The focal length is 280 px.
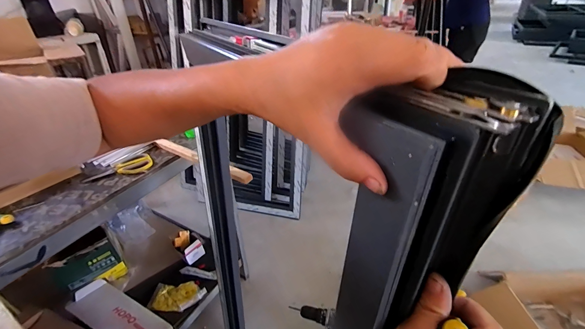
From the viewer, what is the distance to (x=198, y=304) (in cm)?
116.4

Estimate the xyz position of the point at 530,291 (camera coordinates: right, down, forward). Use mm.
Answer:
(1143, 610, 1366)

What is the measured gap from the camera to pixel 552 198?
2.172m

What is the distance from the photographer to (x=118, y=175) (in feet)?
2.545

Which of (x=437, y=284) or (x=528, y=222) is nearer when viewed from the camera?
(x=437, y=284)

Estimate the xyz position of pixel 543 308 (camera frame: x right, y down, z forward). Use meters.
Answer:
(1.155, 0.666, 1.313)

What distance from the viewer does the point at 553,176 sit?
6.448ft

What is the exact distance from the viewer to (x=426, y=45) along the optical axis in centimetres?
15.2

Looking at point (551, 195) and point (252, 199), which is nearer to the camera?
point (252, 199)

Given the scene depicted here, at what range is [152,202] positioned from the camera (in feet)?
6.503

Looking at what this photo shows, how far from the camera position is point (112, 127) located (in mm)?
288

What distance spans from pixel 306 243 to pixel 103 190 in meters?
1.071

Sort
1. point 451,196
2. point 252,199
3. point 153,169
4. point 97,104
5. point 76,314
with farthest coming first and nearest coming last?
1. point 252,199
2. point 76,314
3. point 153,169
4. point 97,104
5. point 451,196

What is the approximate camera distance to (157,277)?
130.3 centimetres

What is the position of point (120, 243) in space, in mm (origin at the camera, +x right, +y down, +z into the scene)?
(-870, 402, 1442)

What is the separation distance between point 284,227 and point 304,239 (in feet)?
0.649

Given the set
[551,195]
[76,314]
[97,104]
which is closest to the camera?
[97,104]

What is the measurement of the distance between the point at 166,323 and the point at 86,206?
0.649m

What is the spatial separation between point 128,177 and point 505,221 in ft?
8.158

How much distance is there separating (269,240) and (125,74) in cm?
152.8

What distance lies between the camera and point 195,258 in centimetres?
136.3

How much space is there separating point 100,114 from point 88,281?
4.215 feet
